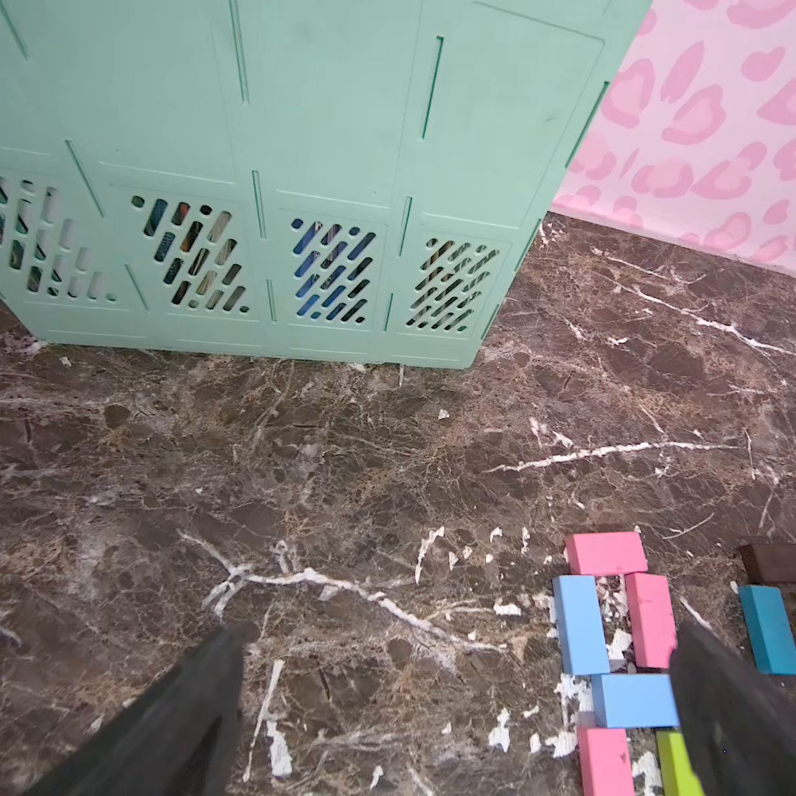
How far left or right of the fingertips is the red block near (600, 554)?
That's 10.9 centimeters to the right.
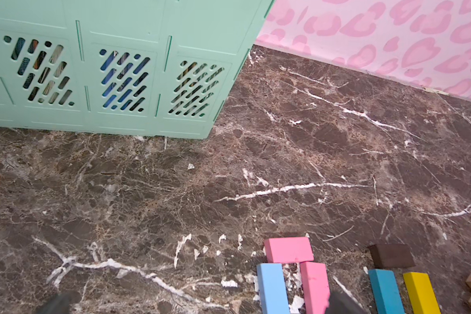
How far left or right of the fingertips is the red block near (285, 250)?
That's 11.1 centimeters to the right.
